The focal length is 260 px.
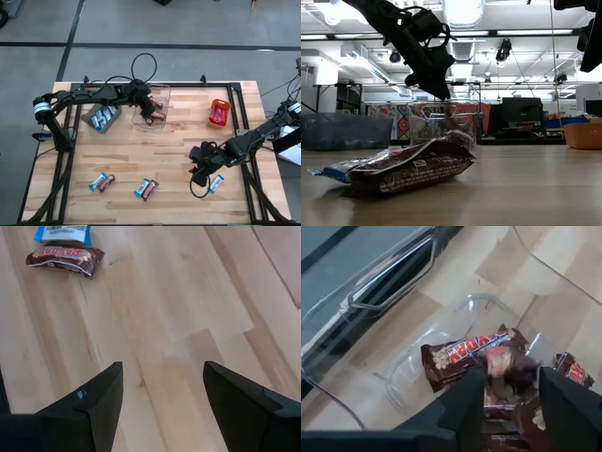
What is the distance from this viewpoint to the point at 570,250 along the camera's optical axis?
0.28m

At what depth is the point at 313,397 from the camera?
264 mm

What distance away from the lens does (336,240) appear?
4.889 ft

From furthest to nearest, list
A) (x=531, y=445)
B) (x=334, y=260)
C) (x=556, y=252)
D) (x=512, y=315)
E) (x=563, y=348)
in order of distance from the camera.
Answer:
(x=334, y=260) > (x=556, y=252) > (x=512, y=315) > (x=563, y=348) > (x=531, y=445)

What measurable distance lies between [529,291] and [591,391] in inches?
8.41

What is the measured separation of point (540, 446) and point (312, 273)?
1508 mm

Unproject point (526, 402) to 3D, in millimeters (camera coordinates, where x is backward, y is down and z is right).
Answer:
(-190, 48, 57)

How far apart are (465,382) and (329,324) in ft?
0.73

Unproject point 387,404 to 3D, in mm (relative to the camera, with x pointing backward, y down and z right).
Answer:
(-251, 61, -58)

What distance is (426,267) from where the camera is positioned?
303 mm

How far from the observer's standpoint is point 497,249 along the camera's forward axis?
11.81 inches

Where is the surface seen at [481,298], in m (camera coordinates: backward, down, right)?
(-0.279, -0.045, 0.033)

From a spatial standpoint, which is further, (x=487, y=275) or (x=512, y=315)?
(x=487, y=275)

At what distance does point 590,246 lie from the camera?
284 millimetres

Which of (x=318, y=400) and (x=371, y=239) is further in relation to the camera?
(x=371, y=239)

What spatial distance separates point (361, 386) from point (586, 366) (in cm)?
21.9

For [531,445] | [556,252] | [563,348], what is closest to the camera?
[531,445]

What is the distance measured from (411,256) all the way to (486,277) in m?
0.09

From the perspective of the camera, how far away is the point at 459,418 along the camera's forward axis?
0.06 metres

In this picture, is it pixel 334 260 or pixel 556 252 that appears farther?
pixel 334 260

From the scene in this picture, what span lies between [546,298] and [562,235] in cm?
9.3

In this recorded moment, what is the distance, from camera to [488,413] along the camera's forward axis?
0.20 m

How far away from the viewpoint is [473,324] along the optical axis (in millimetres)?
268
